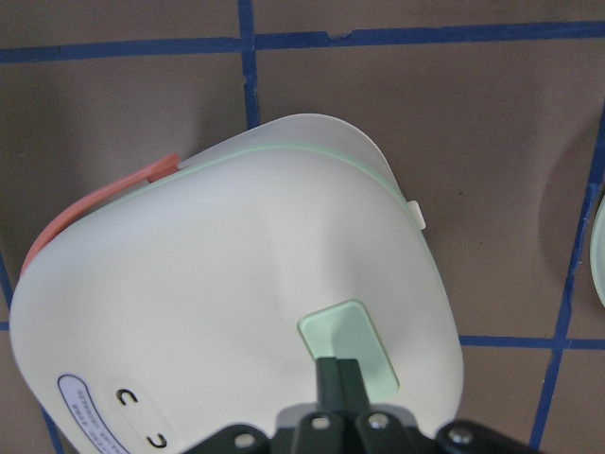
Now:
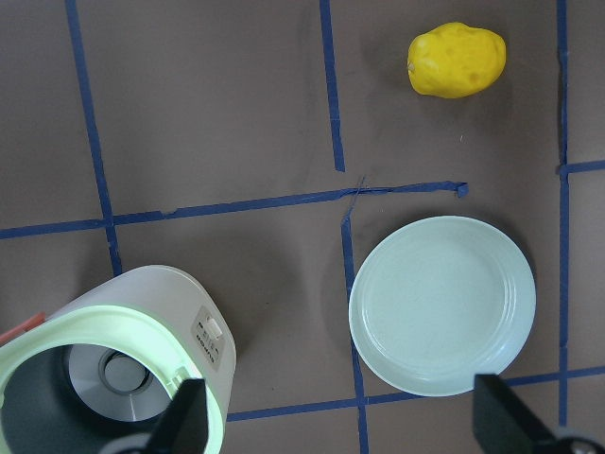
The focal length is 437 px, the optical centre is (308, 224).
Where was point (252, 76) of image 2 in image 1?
out of view
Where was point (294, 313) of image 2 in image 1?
[497, 212]
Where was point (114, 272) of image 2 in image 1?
[249, 123]
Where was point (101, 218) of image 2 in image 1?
[237, 36]
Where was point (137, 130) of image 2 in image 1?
out of view
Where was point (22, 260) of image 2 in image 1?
[122, 92]
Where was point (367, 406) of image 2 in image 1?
[566, 350]
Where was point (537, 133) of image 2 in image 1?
out of view
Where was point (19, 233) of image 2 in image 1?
[119, 50]
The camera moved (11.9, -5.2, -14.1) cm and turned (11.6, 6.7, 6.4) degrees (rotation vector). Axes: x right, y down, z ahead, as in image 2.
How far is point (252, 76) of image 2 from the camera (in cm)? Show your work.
Same point in image 1: out of view, so can't triangulate
Estimated depth ≈ 43.0 cm
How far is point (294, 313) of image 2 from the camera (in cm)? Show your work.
Same point in image 1: (497, 212)
Lens distortion: small
Without the rotation = (497, 212) rotated by (-11.6, -6.7, -6.4) degrees = (443, 282)
Shift in x = 443 − 294 = 149 px
Pixels from centre = 443 − 308 = 135 px
Depth = (focal length × move right − pixels from centre × move ahead) / shift = (437 × 11.9 − 135 × (-14.1)) / 149 = (5200.3 − (-1903.5)) / 149 = 7103.8 / 149 = 47.7 cm
